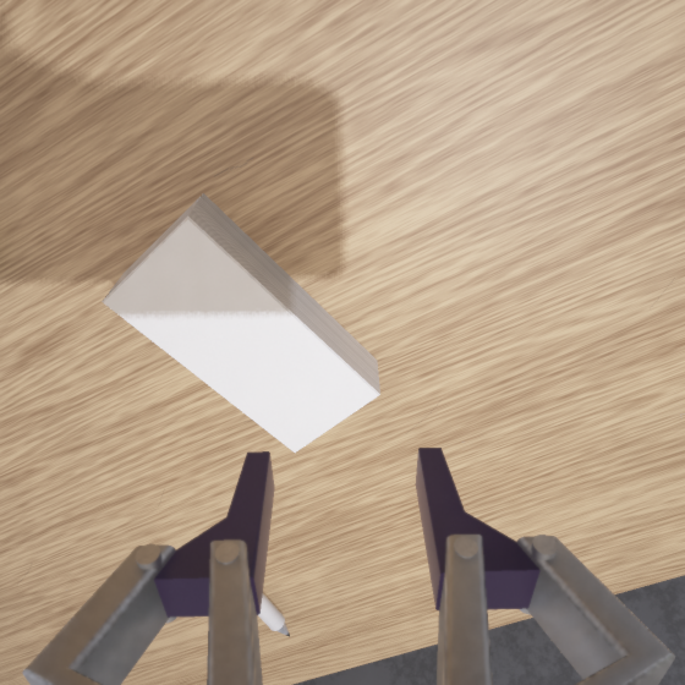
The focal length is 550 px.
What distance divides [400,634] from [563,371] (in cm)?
25.8

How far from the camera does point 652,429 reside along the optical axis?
31.2 centimetres

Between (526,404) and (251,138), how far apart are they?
0.196 m

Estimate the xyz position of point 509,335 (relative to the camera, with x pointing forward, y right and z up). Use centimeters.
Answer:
(27.8, 8.4, 0.3)

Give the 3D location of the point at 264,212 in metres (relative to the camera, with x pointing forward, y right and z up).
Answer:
(0.243, -0.034, 0.057)

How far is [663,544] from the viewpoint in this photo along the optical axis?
36.6 centimetres

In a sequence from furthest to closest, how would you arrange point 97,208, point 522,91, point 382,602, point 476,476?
point 382,602 → point 476,476 → point 97,208 → point 522,91

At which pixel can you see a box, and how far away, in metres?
[245,327], 0.240 metres

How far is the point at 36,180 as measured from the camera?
0.236 m

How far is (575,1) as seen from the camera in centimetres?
20.1

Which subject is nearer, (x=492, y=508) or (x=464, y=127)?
(x=464, y=127)

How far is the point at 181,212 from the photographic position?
24.3cm

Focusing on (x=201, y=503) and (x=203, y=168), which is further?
(x=201, y=503)

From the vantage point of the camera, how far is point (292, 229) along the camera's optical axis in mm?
247

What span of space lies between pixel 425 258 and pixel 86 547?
294 millimetres

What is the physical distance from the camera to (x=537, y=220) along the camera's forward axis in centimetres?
24.5

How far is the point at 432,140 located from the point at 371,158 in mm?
26

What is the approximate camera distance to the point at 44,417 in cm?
30.7
